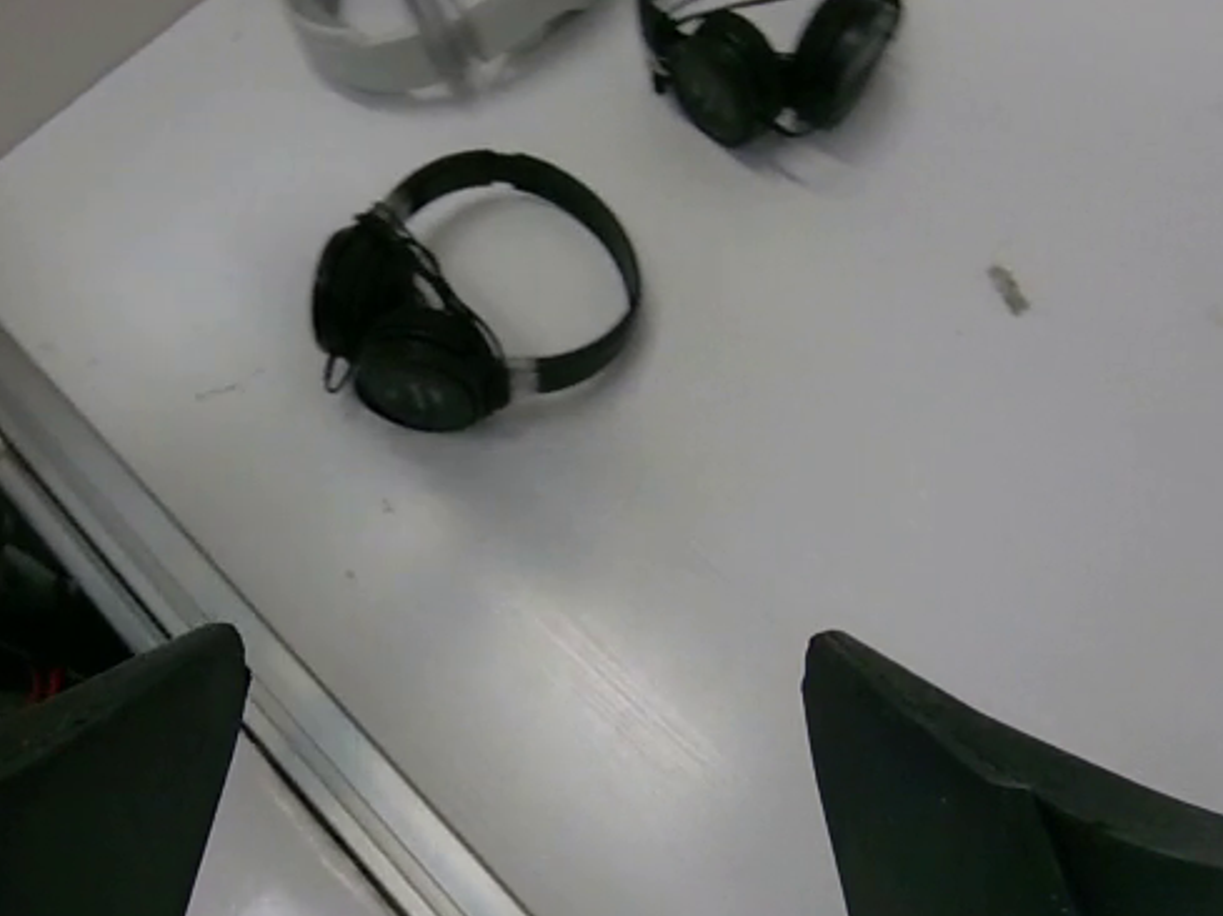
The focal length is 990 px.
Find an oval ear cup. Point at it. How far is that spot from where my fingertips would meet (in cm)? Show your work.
Where the fingertips would meet: pixel (518, 652), depth ≈ 14.9 cm
Oval ear cup: pixel (366, 271), depth ≈ 48.6 cm
Forward = object depth − fingertip depth = 48.6 − 14.9 = 33.7 cm
Right of the fingertips ≈ -8.9 cm
Down from the fingertips ≈ -14.5 cm
Total distance = √(forward² + right² + down²) = √(33.7² + (-8.9)² + (-14.5)²) = 37.8 cm
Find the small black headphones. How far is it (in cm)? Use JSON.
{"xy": [426, 364], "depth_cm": 46.4}
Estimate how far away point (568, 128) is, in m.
0.586
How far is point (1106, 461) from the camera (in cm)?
46.3
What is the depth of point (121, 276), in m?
0.591
